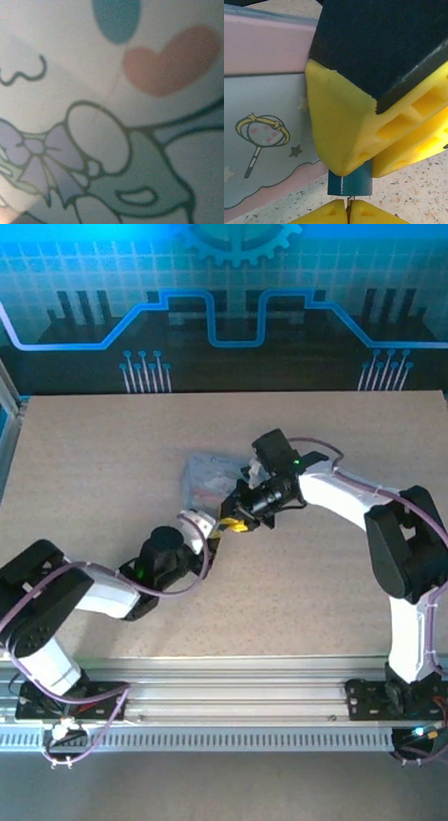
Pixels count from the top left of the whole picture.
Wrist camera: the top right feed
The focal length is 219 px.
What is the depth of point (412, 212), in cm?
15.9
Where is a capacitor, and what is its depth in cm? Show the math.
Location: (349, 183)
Endpoints: (328, 179), (372, 177)
Size in pixels = sqrt((372 - 328)^2 + (179 - 177)^2) = 44 px
True size ≈ 1.8 cm
Depth = focal length * true size / size in pixels = 219 * 1.8 / 44 = 9.0 cm
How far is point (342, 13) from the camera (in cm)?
6.3
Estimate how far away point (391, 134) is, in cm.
6.7
